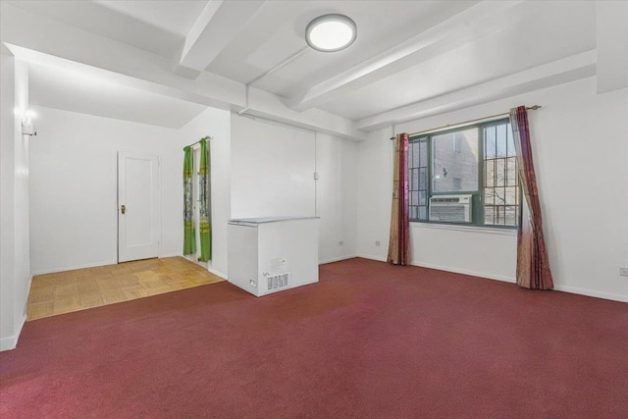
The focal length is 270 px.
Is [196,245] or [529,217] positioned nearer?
[529,217]

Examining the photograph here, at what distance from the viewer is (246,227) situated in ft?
11.4

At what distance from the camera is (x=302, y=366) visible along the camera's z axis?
1.88 metres

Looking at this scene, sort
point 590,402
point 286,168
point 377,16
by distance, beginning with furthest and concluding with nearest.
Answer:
point 286,168
point 377,16
point 590,402

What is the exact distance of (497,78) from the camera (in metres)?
3.49

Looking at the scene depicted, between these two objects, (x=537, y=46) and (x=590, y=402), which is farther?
(x=537, y=46)

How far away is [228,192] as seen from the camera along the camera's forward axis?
3.98m

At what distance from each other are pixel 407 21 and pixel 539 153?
2.61 m

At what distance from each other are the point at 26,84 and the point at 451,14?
176 inches

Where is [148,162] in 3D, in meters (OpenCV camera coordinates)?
(-3.33, -0.95, 5.44)

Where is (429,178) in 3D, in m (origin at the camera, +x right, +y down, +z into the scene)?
(2.04, -0.55, 4.77)

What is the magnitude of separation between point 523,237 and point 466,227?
78cm

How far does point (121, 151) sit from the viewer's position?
5.09 meters

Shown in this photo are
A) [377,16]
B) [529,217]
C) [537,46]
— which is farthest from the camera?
[529,217]

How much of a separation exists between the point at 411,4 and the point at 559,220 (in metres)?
3.19

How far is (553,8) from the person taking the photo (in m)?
2.21

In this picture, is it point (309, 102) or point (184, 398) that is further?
point (309, 102)

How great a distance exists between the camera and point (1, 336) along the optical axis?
2.10 m

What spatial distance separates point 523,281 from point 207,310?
3.90 meters

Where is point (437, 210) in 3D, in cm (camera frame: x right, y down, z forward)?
(211, 2, 464)

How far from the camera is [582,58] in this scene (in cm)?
291

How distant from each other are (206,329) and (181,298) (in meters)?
1.01

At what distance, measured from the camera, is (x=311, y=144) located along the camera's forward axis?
16.4ft
